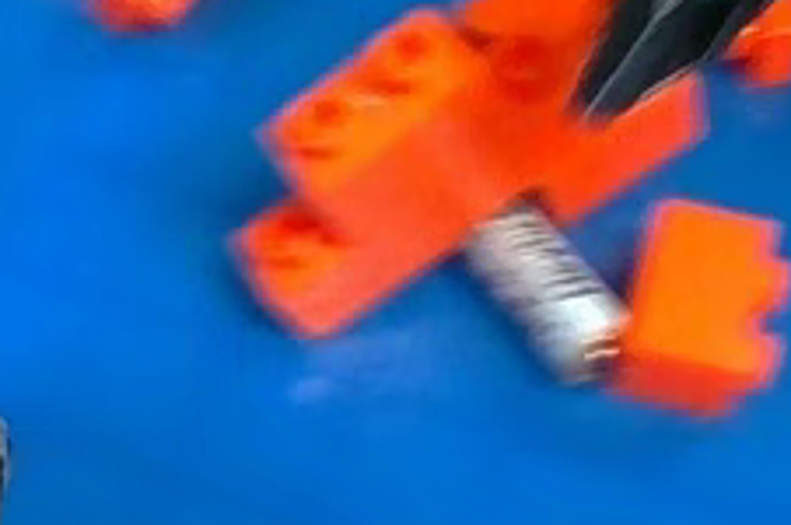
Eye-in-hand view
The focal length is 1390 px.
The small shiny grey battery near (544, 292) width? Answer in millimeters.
Approx. 14mm
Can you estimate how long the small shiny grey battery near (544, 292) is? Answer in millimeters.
Approx. 30mm
